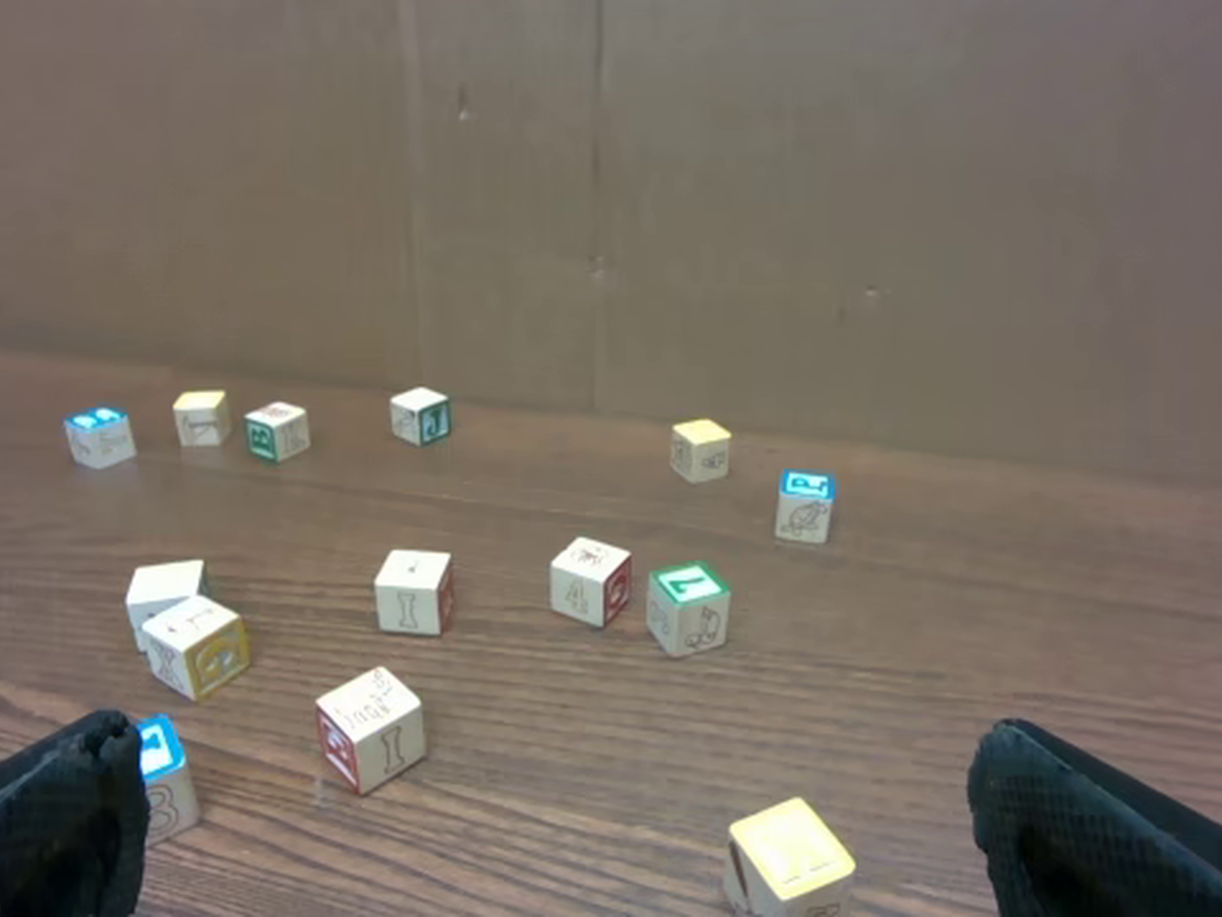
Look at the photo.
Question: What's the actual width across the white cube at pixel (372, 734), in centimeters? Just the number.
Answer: 4.0

